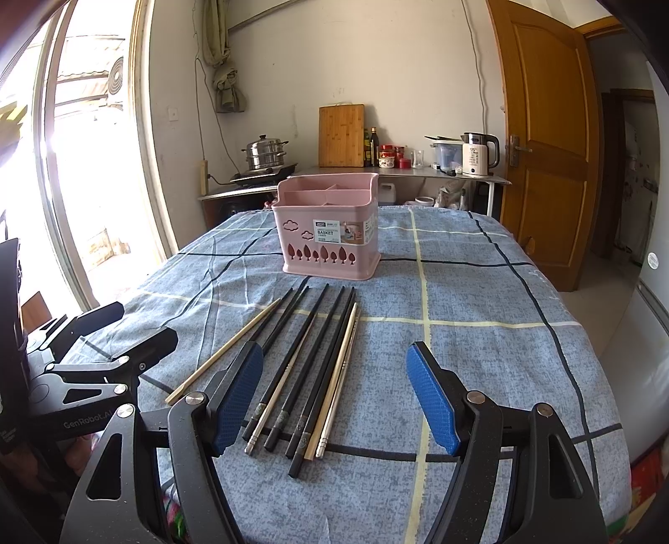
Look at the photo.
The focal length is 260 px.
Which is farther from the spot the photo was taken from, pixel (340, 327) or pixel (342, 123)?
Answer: Pixel (342, 123) lies farther out.
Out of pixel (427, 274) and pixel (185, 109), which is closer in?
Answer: The closer one is pixel (427, 274).
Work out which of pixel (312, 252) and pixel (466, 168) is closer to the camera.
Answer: It's pixel (312, 252).
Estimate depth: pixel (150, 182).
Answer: That's 1.119 metres.
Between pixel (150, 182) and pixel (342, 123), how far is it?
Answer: ~1.236 metres
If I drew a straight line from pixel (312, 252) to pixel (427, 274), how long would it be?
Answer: approx 0.172 metres
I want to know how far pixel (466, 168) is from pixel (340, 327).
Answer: It's about 1.229 metres.
